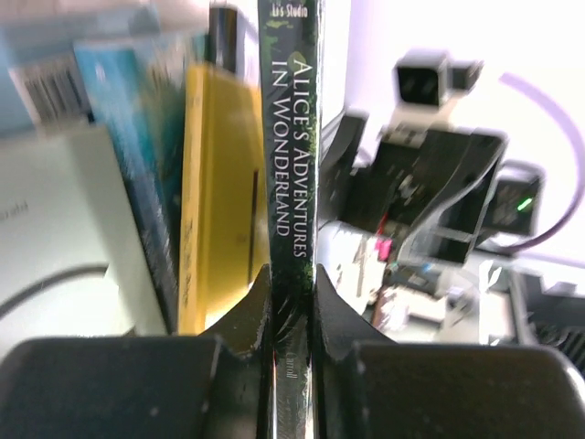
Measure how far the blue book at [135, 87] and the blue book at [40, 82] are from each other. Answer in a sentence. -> The blue book at [135, 87] and the blue book at [40, 82] sit about 41 mm from each other.
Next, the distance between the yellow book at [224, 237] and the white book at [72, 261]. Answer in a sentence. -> The actual distance between the yellow book at [224, 237] and the white book at [72, 261] is close to 80 mm.
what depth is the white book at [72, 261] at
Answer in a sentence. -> Looking through the camera, the white book at [72, 261] is about 167 mm away.
